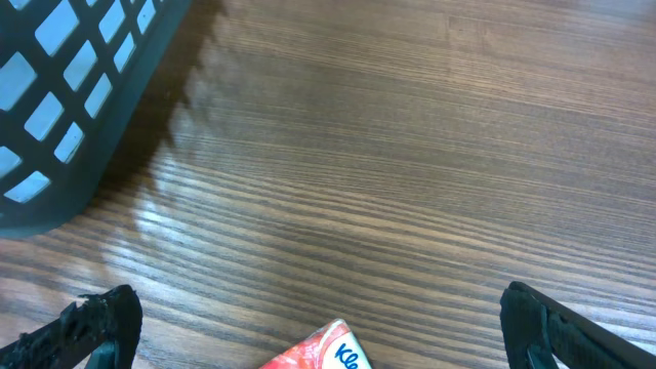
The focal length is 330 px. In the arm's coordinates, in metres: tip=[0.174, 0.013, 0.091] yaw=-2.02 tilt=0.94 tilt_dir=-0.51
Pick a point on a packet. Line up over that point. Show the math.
Packet: pixel (329, 350)
Spot straight below the gripper: (312, 328)
Error right in the picture ~ 0.009 m
Error up in the picture ~ -0.009 m
Picture right, in the arm's axes = (cos(yaw), sin(yaw)) = (cos(-2.02), sin(-2.02)) = (-0.434, -0.901)
Picture up, in the arm's axes = (-sin(yaw), cos(yaw)) = (0.901, -0.434)
Move = error right * picture right + error up * picture up = 0.009 * (-0.434, -0.901) + (-0.009) * (0.901, -0.434) = (-0.012, -0.004) m
New position = tip + move = (0.174, 0.013) + (-0.012, -0.004) = (0.162, 0.009) m
Length of the move = sqrt((-0.012)**2 + (-0.004)**2) = 0.013 m
Lined up already (within 0.02 m)? 0.013 < 0.02, so yes
